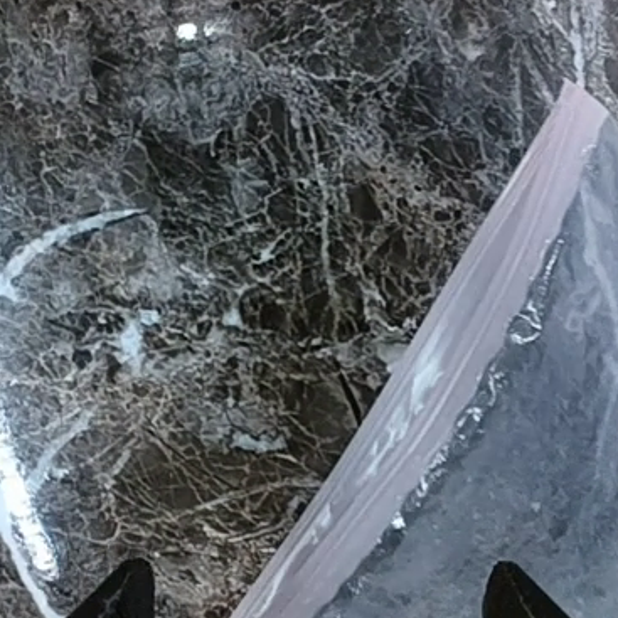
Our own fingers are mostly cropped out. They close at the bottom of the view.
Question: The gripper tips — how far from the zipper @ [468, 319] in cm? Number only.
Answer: 11.1

